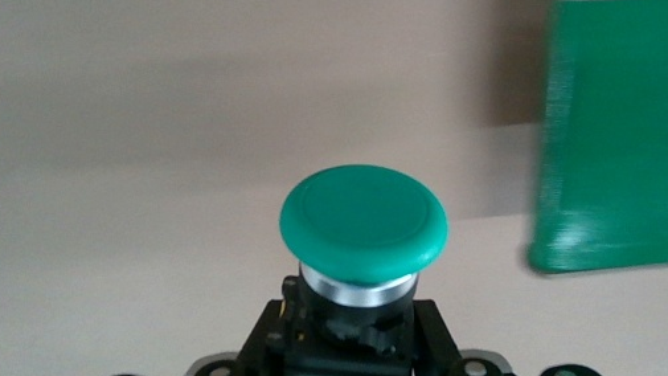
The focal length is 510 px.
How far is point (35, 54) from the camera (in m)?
0.26
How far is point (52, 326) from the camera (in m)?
0.37
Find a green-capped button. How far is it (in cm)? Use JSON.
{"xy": [360, 223], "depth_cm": 11.3}
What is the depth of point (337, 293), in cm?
11.5
